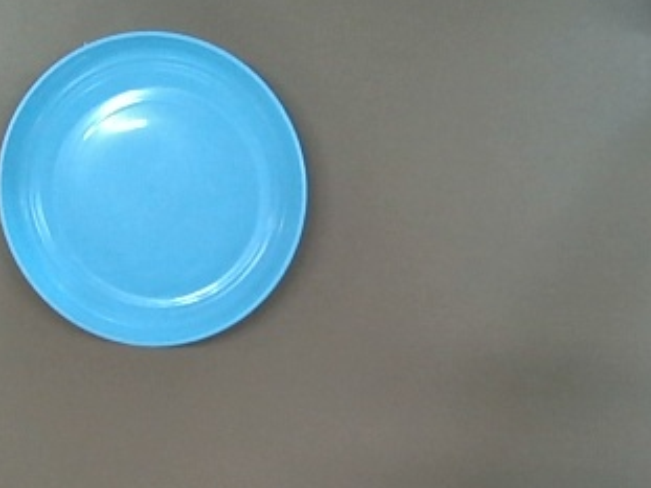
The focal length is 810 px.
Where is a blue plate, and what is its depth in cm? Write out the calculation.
Position in the image: (149, 193)
Opposite edges: (103, 336), (201, 42)
Span in the image = √((201 - 103)² + (336 - 42)²) = 310 px
Physical span ≈ 19.9 cm
Distance from the camera = focal length · physical span / span in the image = 810 · 19.9 / 310 = 52.0 cm
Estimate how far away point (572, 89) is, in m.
0.52
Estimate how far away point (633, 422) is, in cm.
55.8
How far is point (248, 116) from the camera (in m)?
0.52
